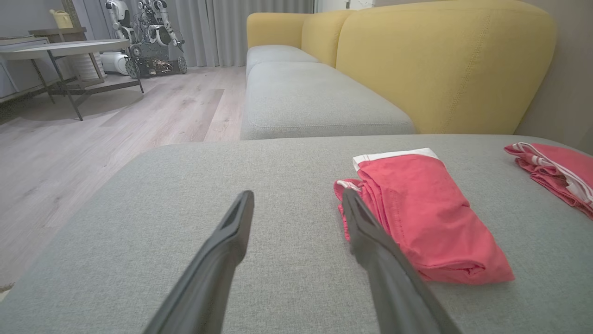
<question>depth of the point at [546, 129]
Measure in inches.</question>
<answer>26.0 in.</answer>
<question>What's the depth to the point at [127, 242]? Measure in inches.</question>
<answer>10.3 in.</answer>
<question>What is the distance between the point at [316, 205] and the point at [127, 242], measured point to point? Measure in inches.</question>
<answer>9.2 in.</answer>
<question>Is the point at [256, 96] nearer the camera than the point at [493, 107], or is it the reverse?</question>
<answer>The point at [493, 107].</answer>
<question>How far does the camera sit from the point at [316, 205]? Measure in inches.</question>
<answer>12.1 in.</answer>
<question>Which is more close to camera, the point at [126, 66] or the point at [320, 110]?</question>
<answer>The point at [320, 110].</answer>
<question>Please compute the straight-line distance between the point at [126, 66] and the point at [320, 110]. Measure in inches.</question>
<answer>116.7 in.</answer>
